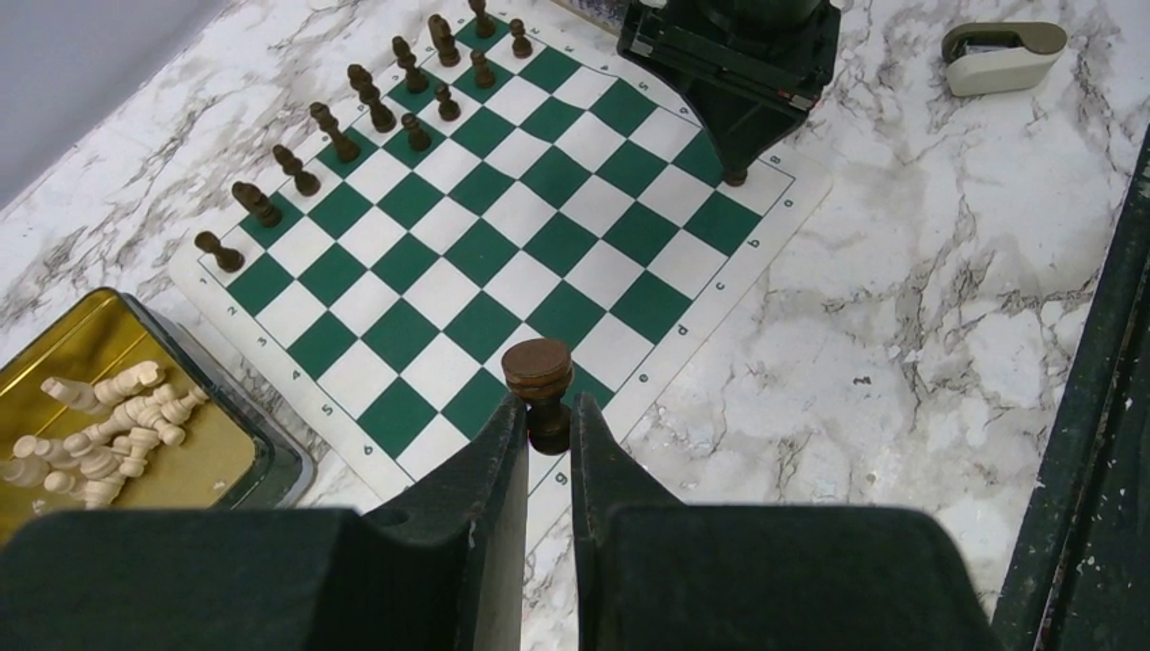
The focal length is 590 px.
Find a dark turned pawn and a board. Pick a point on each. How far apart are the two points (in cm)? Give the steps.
Dark turned pawn: pixel (537, 360), depth ≈ 13.2 cm
Board: pixel (560, 229), depth ≈ 38.7 cm
Difference in the image plane ≈ 7.4 cm
Depth difference = 38.7 - 13.2 = 25.5 cm
Total distance = √(difference in the image plane² + depth difference²) = √(7.4² + 25.5²) = 26.6 cm
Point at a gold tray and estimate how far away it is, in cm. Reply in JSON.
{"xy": [98, 339], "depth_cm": 36.9}
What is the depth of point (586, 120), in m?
0.422
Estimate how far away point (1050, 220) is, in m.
0.350
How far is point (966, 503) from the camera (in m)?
0.294
